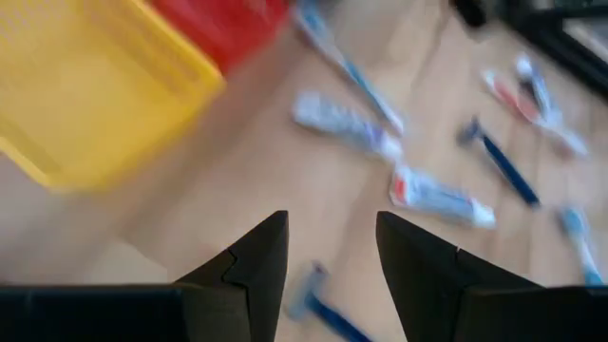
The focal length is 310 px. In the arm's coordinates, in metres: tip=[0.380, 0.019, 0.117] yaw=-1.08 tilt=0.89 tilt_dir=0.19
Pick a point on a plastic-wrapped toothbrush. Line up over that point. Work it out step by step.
Plastic-wrapped toothbrush: at (520, 104)
Spot straight below the gripper: (259, 280)
Gap right in the image ≈ 0.326 m
Gap up in the image ≈ 0.237 m
Image right, in the arm's axes = (cos(yaw), sin(yaw)) = (cos(-1.08), sin(-1.08)) = (0.471, -0.882)
Image up, in the arm's axes = (-sin(yaw), cos(yaw)) = (0.882, 0.471)
Move = gap right × image right + gap up × image up = 0.326 × (0.471, -0.882) + 0.237 × (0.882, 0.471) = (0.363, -0.176) m
New position = tip + move = (0.380, 0.019) + (0.363, -0.176) = (0.743, -0.157) m
Length of the move = √(0.363² + (-0.176)²) = 0.403 m
Lined up before moving (within 0.02 m)? 0.403 ≥ 0.02, so no
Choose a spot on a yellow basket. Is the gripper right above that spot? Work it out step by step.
Yellow basket: at (108, 82)
Spot straight below the gripper: (259, 280)
Gap right in the image ≈ -0.127 m
Gap up in the image ≈ 0.135 m
Image right, in the arm's axes = (cos(yaw), sin(yaw)) = (cos(-1.08), sin(-1.08)) = (0.471, -0.882)
Image up, in the arm's axes = (-sin(yaw), cos(yaw)) = (0.882, 0.471)
Move = gap right × image right + gap up × image up = -0.127 × (0.471, -0.882) + 0.135 × (0.882, 0.471) = (0.059, 0.176) m
New position = tip + move = (0.380, 0.019) + (0.059, 0.176) = (0.439, 0.195) m
Length of the move = √(0.059² + 0.176²) = 0.186 m
Lined up (within 0.02 m)? 0.186 ≥ 0.02, so no
